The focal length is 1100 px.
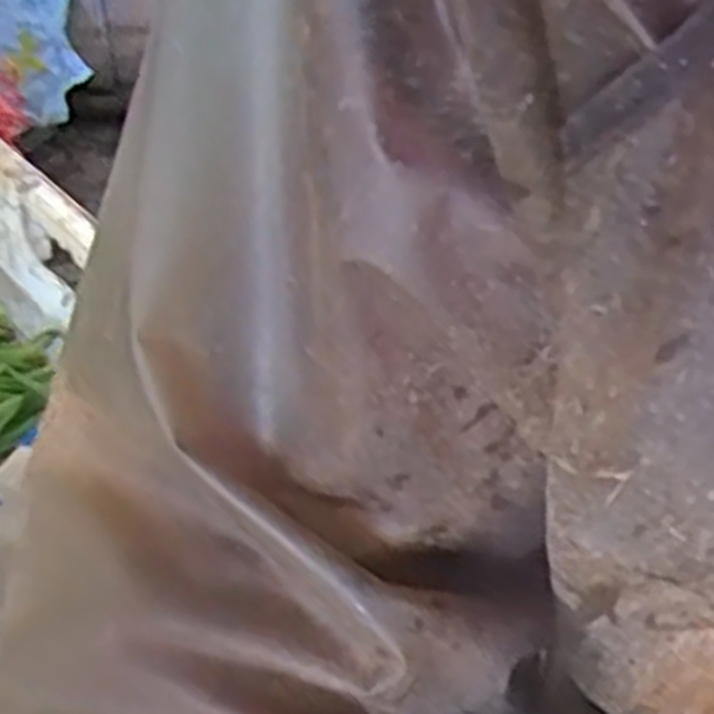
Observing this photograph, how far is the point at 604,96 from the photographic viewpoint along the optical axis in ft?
0.564

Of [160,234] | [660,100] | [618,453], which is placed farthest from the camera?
[160,234]

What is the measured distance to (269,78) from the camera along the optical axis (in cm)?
26.1

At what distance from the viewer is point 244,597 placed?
291mm

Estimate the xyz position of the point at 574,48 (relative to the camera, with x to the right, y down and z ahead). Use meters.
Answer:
(0.034, -0.048, 0.173)

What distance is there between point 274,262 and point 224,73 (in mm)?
45

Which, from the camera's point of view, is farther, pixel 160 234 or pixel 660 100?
pixel 160 234

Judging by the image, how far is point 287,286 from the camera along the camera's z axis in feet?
0.886

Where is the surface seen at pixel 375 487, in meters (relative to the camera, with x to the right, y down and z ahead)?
(0.005, 0.033, 0.271)

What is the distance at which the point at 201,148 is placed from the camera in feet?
0.877

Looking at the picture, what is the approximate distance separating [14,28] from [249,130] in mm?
1181

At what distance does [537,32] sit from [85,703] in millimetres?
212

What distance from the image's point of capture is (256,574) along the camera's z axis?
0.973 ft

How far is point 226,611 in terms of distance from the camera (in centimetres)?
28.7

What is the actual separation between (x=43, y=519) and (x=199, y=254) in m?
0.113

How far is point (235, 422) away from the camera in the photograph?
27.8 cm

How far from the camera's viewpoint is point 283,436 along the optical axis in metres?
0.276

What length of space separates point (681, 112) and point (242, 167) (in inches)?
5.06

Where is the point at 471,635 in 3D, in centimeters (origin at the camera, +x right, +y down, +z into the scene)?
(2.9, 7.0, 27.3)

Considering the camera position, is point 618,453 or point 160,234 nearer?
point 618,453

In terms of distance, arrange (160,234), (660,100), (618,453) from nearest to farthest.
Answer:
(660,100) → (618,453) → (160,234)

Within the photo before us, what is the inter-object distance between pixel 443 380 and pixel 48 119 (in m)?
1.342
